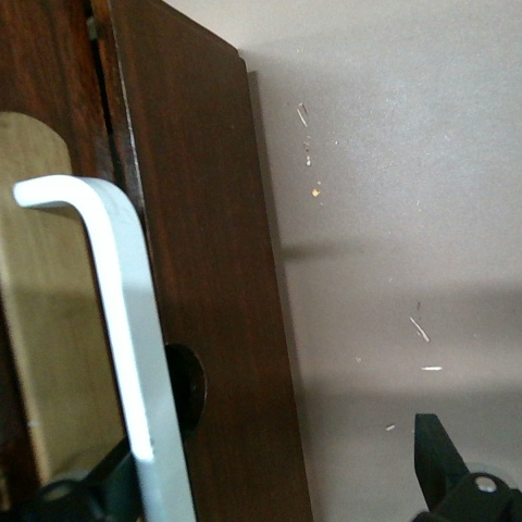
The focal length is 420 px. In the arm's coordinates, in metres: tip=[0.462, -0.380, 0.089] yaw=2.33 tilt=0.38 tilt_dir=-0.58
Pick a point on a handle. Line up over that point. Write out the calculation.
Handle: pixel (110, 218)
Going straight down, the gripper lands at: (359, 341)
Offset right in the picture ~ -0.030 m
Offset up in the picture ~ 0.083 m
Picture right, in the arm's axes = (cos(yaw), sin(yaw)) = (cos(2.33), sin(2.33)) = (-0.688, 0.725)
Picture up, in the arm's axes = (-sin(yaw), cos(yaw)) = (-0.725, -0.688)
Move = offset right * picture right + offset up * picture up = -0.030 * (-0.688, 0.725) + 0.083 * (-0.725, -0.688) = (-0.040, -0.079) m
Target = tip + move = (0.462, -0.380) + (-0.040, -0.079) = (0.422, -0.459) m
Distance to move = sqrt((-0.040)**2 + (-0.079)**2) = 0.089 m
Lined up before moving (within 0.02 m)? 0.089 >= 0.02, so no
